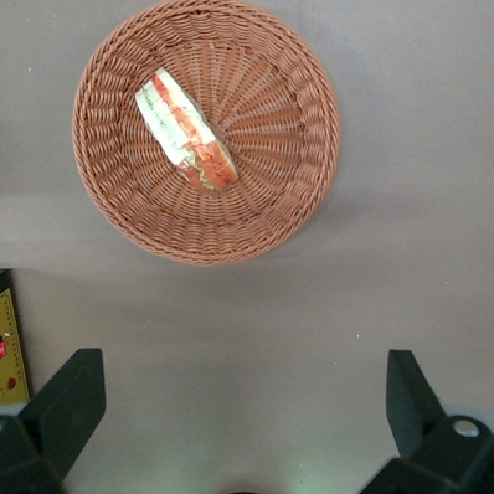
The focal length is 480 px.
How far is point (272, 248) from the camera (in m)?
0.61
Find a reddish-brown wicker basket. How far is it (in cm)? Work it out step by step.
Location: (261, 87)
Opposite edges: (73, 130), (339, 130)
Span in pixels = 339 − 73 = 266 px
True span ≈ 29.0 cm
Distance = focal length × true span / span in pixels = 480 × 29.0 / 266 = 52.3 cm
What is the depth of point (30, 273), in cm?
61.9
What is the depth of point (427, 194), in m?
0.59
